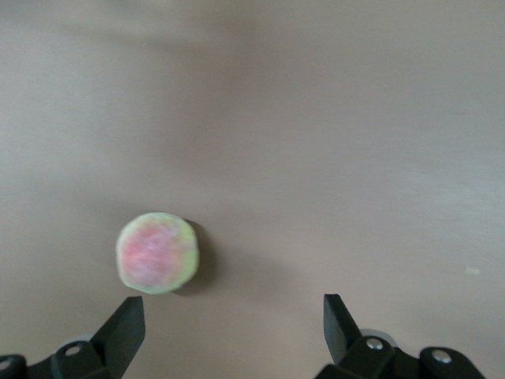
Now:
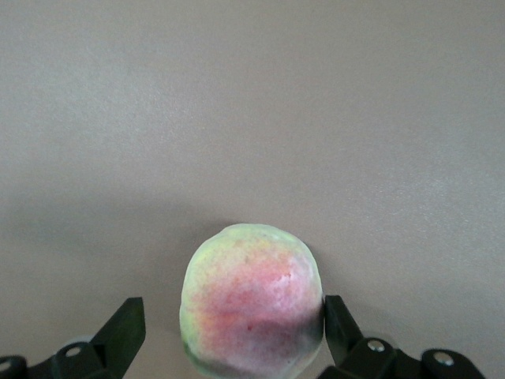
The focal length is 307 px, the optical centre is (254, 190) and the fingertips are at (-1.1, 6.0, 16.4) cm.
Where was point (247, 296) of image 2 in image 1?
[137, 245]
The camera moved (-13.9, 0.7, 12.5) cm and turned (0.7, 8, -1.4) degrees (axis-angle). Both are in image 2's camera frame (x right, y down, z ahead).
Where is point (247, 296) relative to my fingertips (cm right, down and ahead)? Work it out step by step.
Match in image 1: (137, 245)
Lens distortion: small
With the camera's turn undone = (137, 245) rotated by (-0.7, -8, 1.4) degrees = (83, 249)
Shift in x = 83 - 247 = -164 px
Pixels from centre = 83 - 254 = -171 px
Depth = (focal length * move right - pixels from centre * move ahead) / shift = (307 * (-13.9) - (-171) * 12.5) / (-164) = (-4267.3 - (-2137.5)) / (-164) = -2129.8 / (-164) = 13.0 cm
Right of the camera = (x - centre x) * depth / focal length = (247 - 254) * 13.0 / 307 = -0.3 cm
Down from the camera = (y - centre y) * depth / focal length = (296 - 190) * 13.0 / 307 = 4.5 cm
From the fingertips = (right, down, depth) - fingertips = (-0.3, 4.5, 13.0) - (-1.1, 6.0, 16.4) = (0.8, -1.5, -3.4) cm
Is that point where the fingertips would close? no
